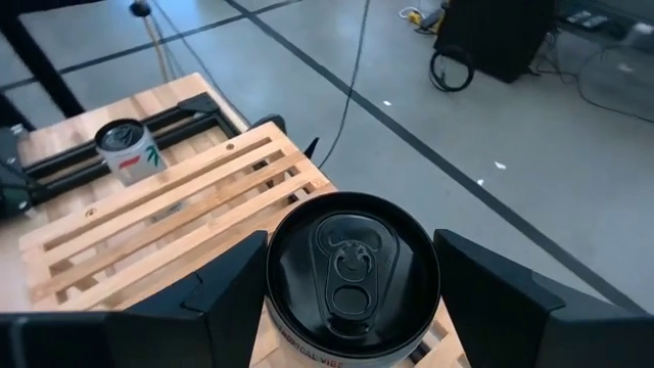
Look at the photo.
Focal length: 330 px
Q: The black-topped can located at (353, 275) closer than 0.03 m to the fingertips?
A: yes
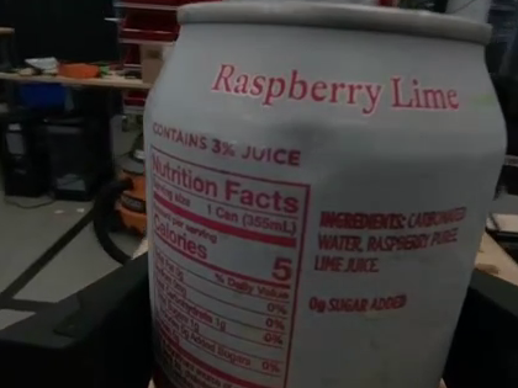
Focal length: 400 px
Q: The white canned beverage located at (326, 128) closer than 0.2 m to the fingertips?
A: yes
